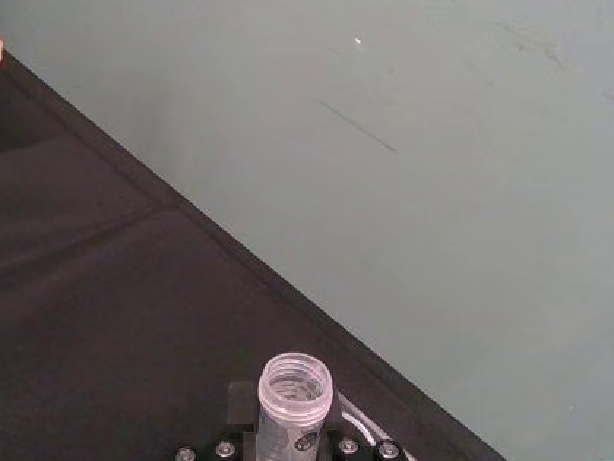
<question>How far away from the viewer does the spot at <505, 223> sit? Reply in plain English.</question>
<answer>I'd say 669 mm.</answer>
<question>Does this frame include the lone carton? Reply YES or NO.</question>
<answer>NO</answer>
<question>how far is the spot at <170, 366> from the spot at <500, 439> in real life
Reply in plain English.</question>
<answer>About 617 mm.</answer>
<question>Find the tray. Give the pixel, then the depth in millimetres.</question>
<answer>The camera can't see the tray from here.</answer>
